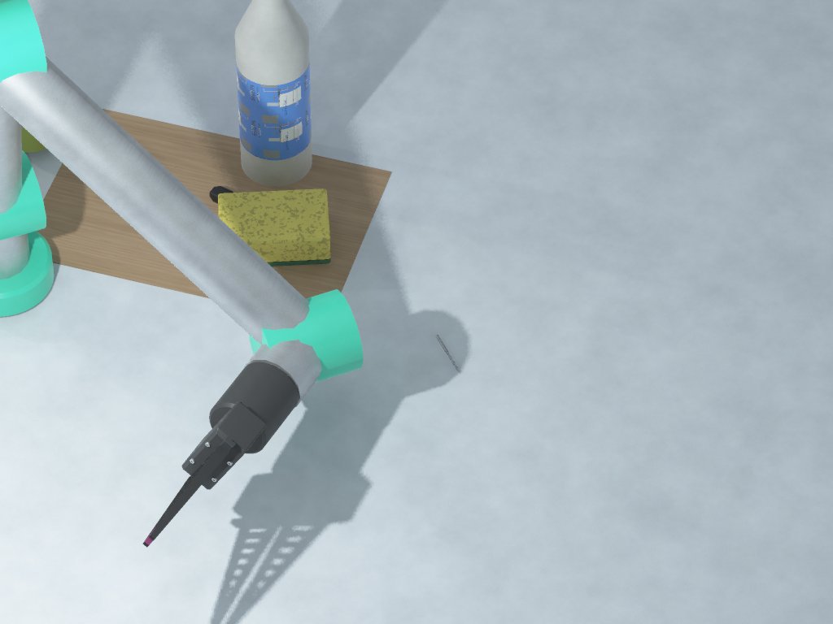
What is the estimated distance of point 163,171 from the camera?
2.991 m

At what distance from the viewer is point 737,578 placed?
302.4 centimetres

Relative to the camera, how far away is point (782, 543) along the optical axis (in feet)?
10.013

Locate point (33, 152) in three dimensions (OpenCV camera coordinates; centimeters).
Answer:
(-41.0, -17.1, 339.5)

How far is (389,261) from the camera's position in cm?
329.3

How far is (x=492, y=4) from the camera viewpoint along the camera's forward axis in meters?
3.554

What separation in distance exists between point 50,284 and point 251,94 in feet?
0.934

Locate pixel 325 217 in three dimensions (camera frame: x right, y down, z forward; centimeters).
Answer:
(-9.4, -9.8, 327.9)

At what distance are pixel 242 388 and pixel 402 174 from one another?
469 mm

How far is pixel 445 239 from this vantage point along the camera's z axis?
331.5 centimetres

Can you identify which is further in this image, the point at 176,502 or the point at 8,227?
the point at 8,227

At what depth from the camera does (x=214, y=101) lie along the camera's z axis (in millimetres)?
3448

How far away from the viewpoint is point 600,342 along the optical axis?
10.567 feet

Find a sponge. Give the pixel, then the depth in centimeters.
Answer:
[281, 224], 327.2 centimeters

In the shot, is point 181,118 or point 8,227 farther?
point 181,118

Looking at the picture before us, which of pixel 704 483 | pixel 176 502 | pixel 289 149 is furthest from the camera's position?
pixel 289 149

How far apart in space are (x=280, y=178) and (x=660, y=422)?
504mm

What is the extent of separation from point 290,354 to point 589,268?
0.405 meters
